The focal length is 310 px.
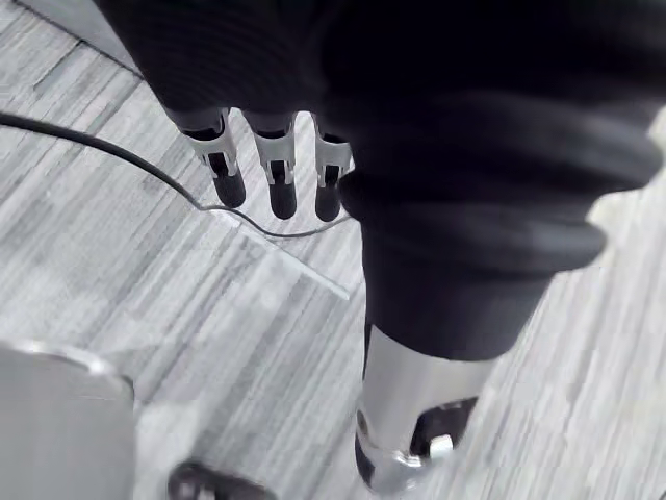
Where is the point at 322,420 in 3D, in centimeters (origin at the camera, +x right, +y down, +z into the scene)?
(-3.9, 31.3, 61.6)

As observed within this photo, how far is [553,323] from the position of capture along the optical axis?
32.30 inches

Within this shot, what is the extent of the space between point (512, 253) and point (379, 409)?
0.168 feet

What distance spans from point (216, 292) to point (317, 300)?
195 mm

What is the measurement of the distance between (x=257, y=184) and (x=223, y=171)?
0.540m

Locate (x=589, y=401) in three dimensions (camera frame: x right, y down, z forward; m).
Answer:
(0.648, 0.371, 0.826)

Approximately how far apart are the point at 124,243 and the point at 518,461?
971 millimetres

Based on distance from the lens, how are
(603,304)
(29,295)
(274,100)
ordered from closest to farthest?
(274,100)
(29,295)
(603,304)

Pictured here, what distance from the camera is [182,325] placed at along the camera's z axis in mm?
576

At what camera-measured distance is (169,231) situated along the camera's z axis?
23.36 inches

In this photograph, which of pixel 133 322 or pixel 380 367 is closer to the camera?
pixel 380 367

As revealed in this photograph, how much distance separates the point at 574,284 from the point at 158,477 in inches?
40.98

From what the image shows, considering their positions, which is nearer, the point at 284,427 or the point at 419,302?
the point at 419,302

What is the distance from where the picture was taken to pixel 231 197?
17.0 cm

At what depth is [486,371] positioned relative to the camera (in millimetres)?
77

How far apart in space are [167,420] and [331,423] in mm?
296

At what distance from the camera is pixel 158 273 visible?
0.580 metres

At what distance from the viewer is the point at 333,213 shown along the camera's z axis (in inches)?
6.83

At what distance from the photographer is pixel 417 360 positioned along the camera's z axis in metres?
0.071

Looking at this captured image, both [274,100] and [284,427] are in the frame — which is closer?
[274,100]

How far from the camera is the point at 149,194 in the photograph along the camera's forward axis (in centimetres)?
59.5

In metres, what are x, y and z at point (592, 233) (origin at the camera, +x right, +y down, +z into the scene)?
(0.060, -0.006, 0.075)

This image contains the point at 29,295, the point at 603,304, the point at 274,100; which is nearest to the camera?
the point at 274,100
